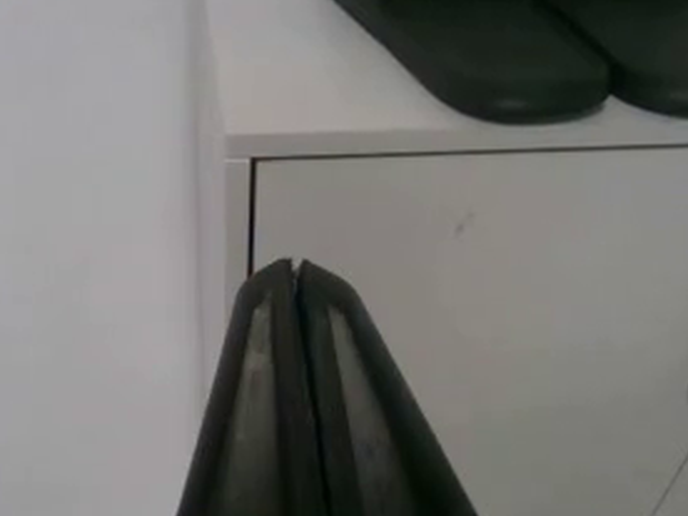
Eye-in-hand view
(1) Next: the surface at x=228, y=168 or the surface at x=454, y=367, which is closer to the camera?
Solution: the surface at x=228, y=168
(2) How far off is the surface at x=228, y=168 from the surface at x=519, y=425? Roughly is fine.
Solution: 236 millimeters
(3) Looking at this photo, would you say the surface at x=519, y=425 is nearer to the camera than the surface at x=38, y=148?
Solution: yes
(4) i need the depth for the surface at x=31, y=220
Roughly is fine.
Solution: 664 millimeters
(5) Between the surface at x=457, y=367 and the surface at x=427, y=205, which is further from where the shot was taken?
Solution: the surface at x=457, y=367
